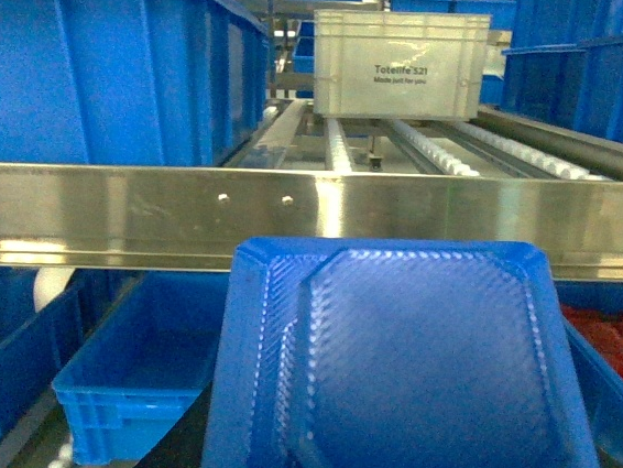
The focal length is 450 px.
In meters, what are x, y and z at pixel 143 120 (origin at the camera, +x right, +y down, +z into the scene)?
(-0.140, -0.095, 0.381)

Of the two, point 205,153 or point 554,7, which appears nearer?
point 205,153

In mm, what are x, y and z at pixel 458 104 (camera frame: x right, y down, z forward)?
(334, -295, 1005)

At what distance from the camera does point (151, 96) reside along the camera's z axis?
37.3 cm

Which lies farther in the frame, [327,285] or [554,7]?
[554,7]

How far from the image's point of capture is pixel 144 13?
0.344 metres

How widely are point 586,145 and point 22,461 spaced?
104.1 centimetres

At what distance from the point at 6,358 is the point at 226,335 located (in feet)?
2.982

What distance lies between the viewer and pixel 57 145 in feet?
1.280

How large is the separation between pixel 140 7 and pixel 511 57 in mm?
1005

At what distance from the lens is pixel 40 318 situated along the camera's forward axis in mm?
882

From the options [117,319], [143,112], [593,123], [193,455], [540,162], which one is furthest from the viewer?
[117,319]

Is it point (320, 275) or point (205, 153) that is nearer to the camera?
point (320, 275)

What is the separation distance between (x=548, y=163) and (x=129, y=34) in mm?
543

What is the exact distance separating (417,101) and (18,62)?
0.815 m

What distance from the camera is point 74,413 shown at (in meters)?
0.699

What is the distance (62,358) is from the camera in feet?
3.168

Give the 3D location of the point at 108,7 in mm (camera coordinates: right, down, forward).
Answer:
(-153, -171, 346)

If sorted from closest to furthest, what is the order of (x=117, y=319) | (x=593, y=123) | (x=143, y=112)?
(x=143, y=112) → (x=593, y=123) → (x=117, y=319)

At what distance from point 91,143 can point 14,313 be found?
87.7 cm

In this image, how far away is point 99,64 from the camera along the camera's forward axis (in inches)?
14.27

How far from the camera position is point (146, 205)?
0.393 meters

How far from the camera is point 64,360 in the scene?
38.35 inches
